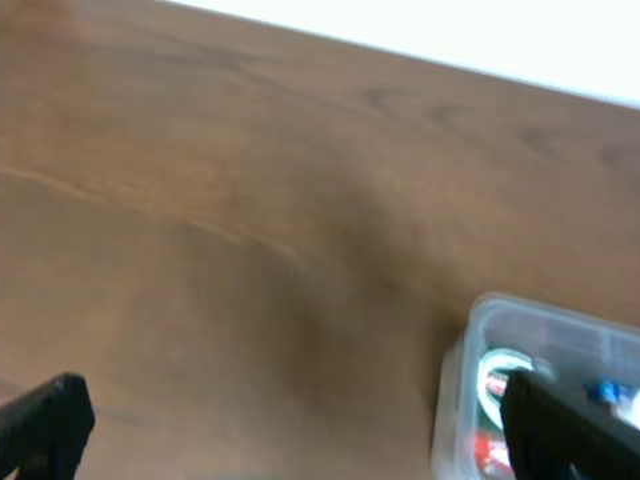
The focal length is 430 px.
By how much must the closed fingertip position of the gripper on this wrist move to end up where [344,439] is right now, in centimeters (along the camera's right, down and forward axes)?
(2.8, 12.8, 25.8)

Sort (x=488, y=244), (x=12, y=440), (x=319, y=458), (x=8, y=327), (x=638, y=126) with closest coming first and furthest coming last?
(x=12, y=440) < (x=319, y=458) < (x=8, y=327) < (x=488, y=244) < (x=638, y=126)

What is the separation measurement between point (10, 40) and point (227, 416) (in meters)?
0.586

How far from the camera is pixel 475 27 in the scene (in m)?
0.544

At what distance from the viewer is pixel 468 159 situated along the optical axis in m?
0.514

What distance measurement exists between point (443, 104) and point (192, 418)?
0.458 m

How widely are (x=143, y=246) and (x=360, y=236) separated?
220mm

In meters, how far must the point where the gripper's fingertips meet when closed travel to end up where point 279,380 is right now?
0.291

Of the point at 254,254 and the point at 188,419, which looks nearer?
the point at 188,419

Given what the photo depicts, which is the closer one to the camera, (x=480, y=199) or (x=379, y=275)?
(x=379, y=275)

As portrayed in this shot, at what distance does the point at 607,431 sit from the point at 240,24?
0.652 meters

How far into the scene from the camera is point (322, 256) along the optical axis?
17.09 inches

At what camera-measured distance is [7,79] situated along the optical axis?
523 millimetres

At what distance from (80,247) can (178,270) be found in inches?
4.08

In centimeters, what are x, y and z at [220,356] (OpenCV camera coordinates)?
(-8.8, 10.3, 37.6)

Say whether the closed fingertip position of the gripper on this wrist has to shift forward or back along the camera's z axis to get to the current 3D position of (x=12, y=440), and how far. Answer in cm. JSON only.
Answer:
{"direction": "back", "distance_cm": 2.8}

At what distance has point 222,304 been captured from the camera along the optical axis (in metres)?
0.399

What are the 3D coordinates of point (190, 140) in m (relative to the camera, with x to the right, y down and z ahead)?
(-0.152, -0.116, 0.494)

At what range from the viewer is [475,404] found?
28.8 centimetres

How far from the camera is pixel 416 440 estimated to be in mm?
358

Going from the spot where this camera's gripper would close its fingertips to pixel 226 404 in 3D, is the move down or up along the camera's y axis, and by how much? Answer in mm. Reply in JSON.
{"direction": "down", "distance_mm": 104}

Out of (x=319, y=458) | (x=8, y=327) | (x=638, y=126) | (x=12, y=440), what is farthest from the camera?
(x=638, y=126)

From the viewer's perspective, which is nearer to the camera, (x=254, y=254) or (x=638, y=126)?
(x=254, y=254)

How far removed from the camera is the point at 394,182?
48.9cm

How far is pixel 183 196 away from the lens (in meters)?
0.455

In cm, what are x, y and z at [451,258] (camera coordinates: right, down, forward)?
(13.1, 1.8, 44.7)

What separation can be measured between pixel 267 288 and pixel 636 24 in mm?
495
